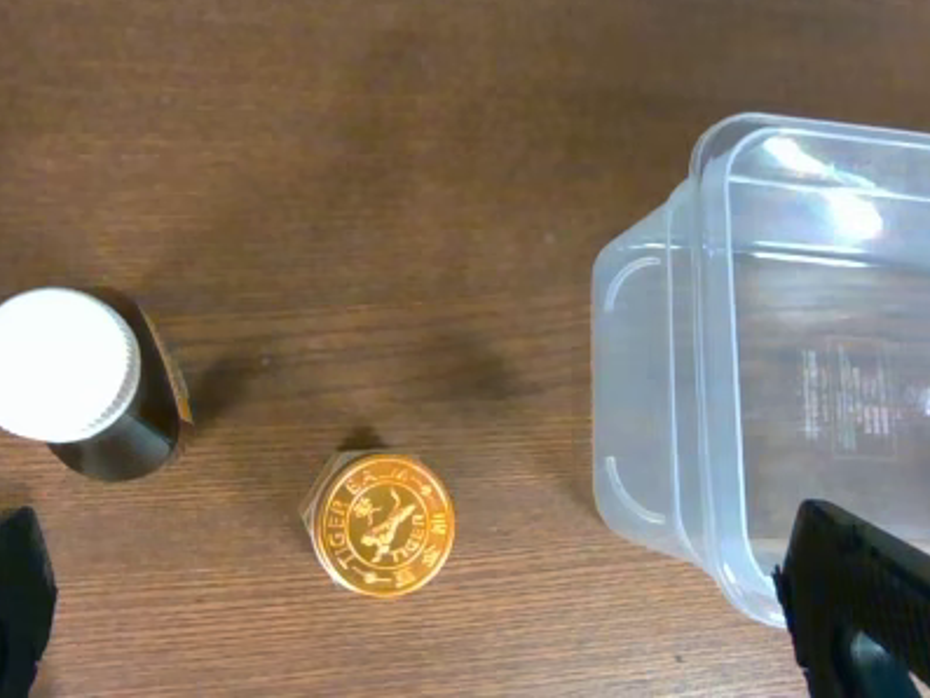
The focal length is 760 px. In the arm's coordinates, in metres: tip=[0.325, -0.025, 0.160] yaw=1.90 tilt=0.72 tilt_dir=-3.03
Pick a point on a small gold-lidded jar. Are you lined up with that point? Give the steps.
Small gold-lidded jar: at (378, 509)
Going straight down, the gripper lands at: (338, 503)
Error right in the image ~ 0.011 m
Error up in the image ~ -0.002 m
Image right, in the arm's axes = (cos(yaw), sin(yaw)) = (cos(1.90), sin(1.90)) = (-0.323, 0.946)
Image up, in the arm's axes = (-sin(yaw), cos(yaw)) = (-0.946, -0.323)
Move = error right * image right + error up * image up = 0.011 * (-0.323, 0.946) + (-0.002) * (-0.946, -0.323) = (-0.002, 0.011) m
Goal = tip + move = (0.325, -0.025) + (-0.002, 0.011) = (0.323, -0.014) m
Distance to move = sqrt((-0.002)**2 + 0.011**2) = 0.011 m
Lined up (within 0.02 m)? 0.011 < 0.02, so yes
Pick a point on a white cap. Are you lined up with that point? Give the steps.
White cap: at (55, 354)
Going straight down, the gripper lands at: (338, 503)
Error right in the image ~ -0.061 m
Error up in the image ~ 0.031 m
Image right, in the arm's axes = (cos(yaw), sin(yaw)) = (cos(1.90), sin(1.90)) = (-0.323, 0.946)
Image up, in the arm's axes = (-sin(yaw), cos(yaw)) = (-0.946, -0.323)
Move = error right * image right + error up * image up = -0.061 * (-0.323, 0.946) + 0.031 * (-0.946, -0.323) = (-0.010, -0.068) m
Goal = tip + move = (0.325, -0.025) + (-0.010, -0.068) = (0.315, -0.093) m
Distance to move = sqrt((-0.010)**2 + (-0.068)**2) = 0.069 m
Lined up (within 0.02 m)? 0.069 >= 0.02, so no
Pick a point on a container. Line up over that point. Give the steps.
Container: at (881, 300)
Going straight down, the gripper lands at: (338, 503)
Error right in the image ~ 0.231 m
Error up in the image ~ 0.081 m
Image right, in the arm's axes = (cos(yaw), sin(yaw)) = (cos(1.90), sin(1.90)) = (-0.323, 0.946)
Image up, in the arm's axes = (-sin(yaw), cos(yaw)) = (-0.946, -0.323)
Move = error right * image right + error up * image up = 0.231 * (-0.323, 0.946) + 0.081 * (-0.946, -0.323) = (-0.151, 0.192) m
Goal = tip + move = (0.325, -0.025) + (-0.151, 0.192) = (0.174, 0.167) m
Distance to move = sqrt((-0.151)**2 + 0.192**2) = 0.244 m
Lined up before the move (within 0.02 m)? 0.244 >= 0.02, so no
